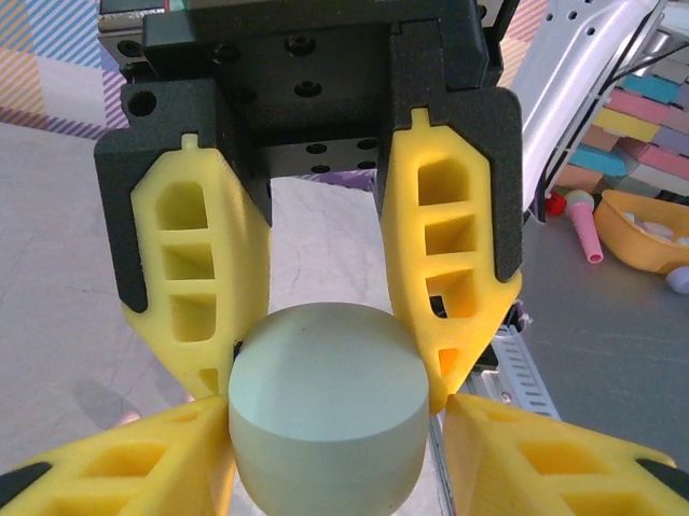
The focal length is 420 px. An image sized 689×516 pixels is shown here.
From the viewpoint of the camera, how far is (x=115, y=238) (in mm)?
91

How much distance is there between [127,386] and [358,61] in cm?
32.2

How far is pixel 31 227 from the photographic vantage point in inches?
16.98

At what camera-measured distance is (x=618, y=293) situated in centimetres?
61.5

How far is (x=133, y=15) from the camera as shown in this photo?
9.2cm

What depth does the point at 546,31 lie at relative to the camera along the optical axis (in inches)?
12.87

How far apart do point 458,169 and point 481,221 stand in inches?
0.46

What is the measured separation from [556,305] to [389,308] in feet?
0.81

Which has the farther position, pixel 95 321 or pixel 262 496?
pixel 95 321

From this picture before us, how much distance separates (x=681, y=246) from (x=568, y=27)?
1.637ft

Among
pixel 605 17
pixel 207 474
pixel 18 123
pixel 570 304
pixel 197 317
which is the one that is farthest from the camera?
pixel 18 123

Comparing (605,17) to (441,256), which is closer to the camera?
(441,256)

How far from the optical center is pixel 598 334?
20.79 inches

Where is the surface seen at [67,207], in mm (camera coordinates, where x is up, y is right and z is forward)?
(58, -314, 471)

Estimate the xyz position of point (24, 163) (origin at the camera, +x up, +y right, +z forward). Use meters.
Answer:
(0.118, -0.398, 0.514)

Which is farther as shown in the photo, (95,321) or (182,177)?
(95,321)

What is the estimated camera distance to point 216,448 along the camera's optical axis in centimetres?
7.9

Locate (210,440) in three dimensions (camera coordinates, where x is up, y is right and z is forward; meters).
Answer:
(-0.033, -0.024, 0.076)

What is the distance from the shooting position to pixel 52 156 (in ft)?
1.77

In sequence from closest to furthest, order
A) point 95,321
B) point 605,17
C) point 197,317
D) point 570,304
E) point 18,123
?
point 197,317, point 605,17, point 95,321, point 570,304, point 18,123

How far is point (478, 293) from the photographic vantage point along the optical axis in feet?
0.30

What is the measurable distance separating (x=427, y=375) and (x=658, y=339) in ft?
2.00

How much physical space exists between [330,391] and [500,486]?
1.26 inches
